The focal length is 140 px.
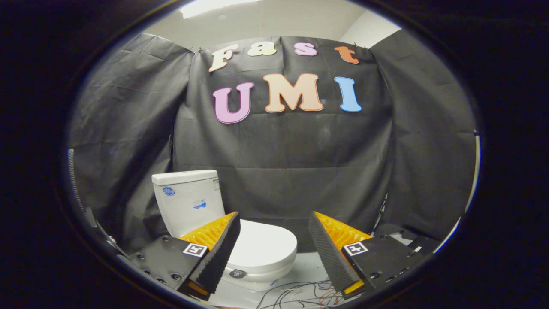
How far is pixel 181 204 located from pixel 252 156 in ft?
1.616

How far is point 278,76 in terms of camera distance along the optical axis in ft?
2.398

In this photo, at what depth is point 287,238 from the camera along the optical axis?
0.450 metres

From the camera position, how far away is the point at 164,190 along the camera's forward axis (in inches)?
15.81

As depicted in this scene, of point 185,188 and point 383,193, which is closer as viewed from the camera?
point 185,188

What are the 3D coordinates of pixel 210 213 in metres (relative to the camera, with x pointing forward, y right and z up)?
(0.612, -0.339, -0.314)

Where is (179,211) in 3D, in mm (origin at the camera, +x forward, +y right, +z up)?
(444, -408, -247)

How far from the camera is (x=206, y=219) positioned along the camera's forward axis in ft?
1.880

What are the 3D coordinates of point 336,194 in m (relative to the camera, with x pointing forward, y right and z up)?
(0.782, 0.360, -0.237)

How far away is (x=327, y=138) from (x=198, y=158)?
81.2 cm

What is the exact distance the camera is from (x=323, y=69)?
2.329 ft

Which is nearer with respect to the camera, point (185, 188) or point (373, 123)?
point (185, 188)

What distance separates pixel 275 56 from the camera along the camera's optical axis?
0.714 metres

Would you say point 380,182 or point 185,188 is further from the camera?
point 380,182

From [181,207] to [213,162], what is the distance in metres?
0.422

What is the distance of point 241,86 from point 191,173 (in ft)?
2.201

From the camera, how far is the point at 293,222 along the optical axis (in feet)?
2.694

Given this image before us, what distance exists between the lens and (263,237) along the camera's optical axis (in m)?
0.465

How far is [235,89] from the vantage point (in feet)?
2.556

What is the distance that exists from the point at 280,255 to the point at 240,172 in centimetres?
59.7

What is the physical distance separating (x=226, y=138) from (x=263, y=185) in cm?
39.5
